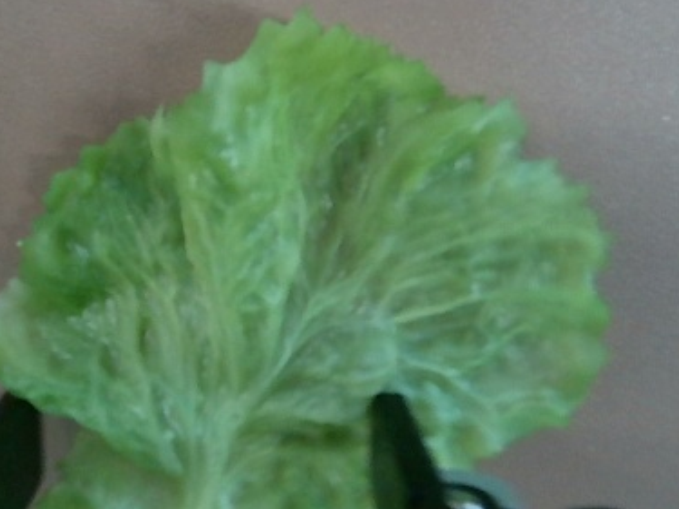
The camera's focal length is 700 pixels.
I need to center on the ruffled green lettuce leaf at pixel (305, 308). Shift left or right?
right

